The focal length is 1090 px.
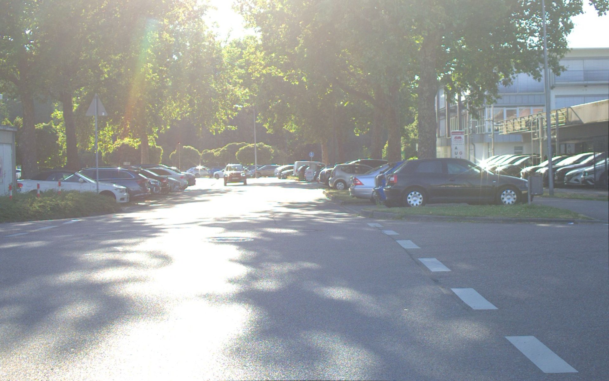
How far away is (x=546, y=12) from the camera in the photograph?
3898cm

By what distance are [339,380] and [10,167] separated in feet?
93.6

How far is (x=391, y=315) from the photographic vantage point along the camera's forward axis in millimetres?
10623

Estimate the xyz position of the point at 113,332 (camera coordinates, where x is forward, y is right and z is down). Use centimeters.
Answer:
(951, -165, 127)

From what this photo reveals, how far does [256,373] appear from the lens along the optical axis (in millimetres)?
7968

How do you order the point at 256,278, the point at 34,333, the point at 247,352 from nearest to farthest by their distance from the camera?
1. the point at 247,352
2. the point at 34,333
3. the point at 256,278

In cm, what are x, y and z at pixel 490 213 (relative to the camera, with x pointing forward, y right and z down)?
(2655, 460, 64)

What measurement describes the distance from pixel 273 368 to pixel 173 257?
7.78 meters

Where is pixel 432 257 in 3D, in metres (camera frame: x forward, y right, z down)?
(15.95, 1.91, 1.03)

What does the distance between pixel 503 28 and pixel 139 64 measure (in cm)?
1499

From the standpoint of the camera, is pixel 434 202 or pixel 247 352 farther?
pixel 434 202

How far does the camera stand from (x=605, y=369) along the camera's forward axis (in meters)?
8.09

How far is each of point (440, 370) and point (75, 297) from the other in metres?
5.09

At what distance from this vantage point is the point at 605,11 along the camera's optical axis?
1634 inches

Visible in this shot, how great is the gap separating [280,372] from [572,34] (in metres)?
39.6

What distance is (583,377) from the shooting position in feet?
26.2

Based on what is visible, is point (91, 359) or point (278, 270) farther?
point (278, 270)

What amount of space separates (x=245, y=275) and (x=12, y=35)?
31.1 meters

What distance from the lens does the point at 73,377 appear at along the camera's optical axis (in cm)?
774

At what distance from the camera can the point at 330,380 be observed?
7.72 m

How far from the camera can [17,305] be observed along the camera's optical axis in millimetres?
11357

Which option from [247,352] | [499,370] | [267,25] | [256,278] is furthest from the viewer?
[267,25]

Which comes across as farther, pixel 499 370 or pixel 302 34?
pixel 302 34
